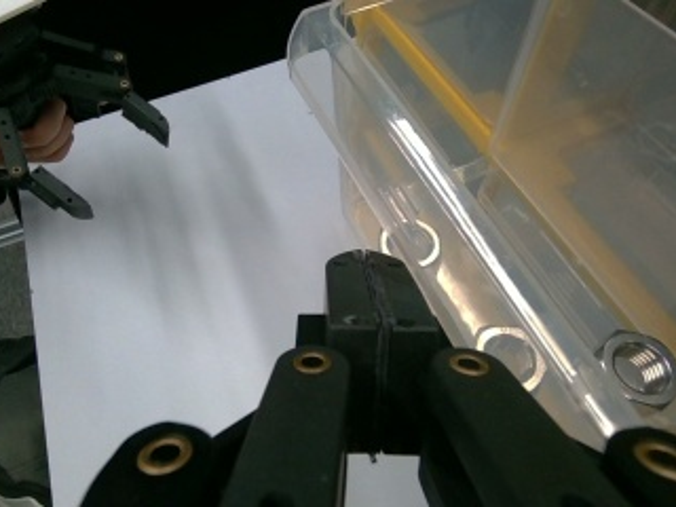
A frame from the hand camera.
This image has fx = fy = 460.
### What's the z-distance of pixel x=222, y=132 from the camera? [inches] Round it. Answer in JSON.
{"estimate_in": 19}

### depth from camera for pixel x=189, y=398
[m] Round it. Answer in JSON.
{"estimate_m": 0.35}

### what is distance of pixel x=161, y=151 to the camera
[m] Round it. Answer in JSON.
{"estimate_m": 0.48}

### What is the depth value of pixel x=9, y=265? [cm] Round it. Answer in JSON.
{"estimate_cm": 109}

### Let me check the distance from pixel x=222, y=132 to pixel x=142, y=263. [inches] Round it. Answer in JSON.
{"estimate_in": 7}

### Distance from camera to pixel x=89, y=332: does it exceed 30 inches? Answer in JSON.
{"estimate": false}

